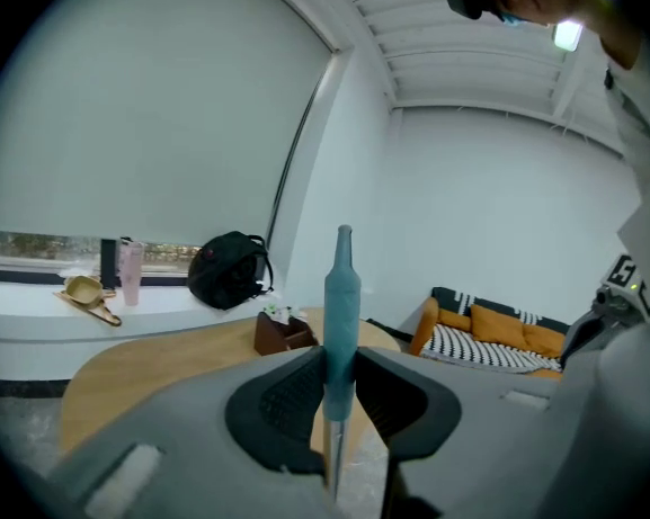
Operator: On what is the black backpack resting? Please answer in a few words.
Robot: On the white window ledge
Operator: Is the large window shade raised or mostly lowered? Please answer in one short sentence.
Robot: The window shade is mostly lowered.
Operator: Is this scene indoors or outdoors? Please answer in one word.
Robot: Indoors
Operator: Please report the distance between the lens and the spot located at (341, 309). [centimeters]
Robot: 9.1
